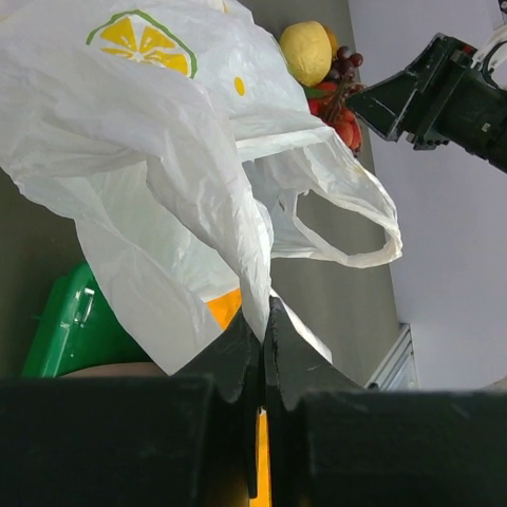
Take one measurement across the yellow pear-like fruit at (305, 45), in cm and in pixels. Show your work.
Physical size ≈ 7.4 cm
Edges: (297, 23), (319, 81)
Apparent size = sqrt((319 - 297)^2 + (81 - 23)^2) = 62 px
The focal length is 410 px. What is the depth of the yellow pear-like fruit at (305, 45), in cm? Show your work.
Depth = focal length * physical size / apparent size = 410 * 7.4 / 62 = 48.9 cm
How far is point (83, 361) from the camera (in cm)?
35.2
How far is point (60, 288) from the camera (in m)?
0.300
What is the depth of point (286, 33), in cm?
51.3
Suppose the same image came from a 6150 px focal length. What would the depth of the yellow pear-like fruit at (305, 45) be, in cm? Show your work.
Depth = focal length * physical size / apparent size = 6150 * 7.4 / 62 = 734.0 cm
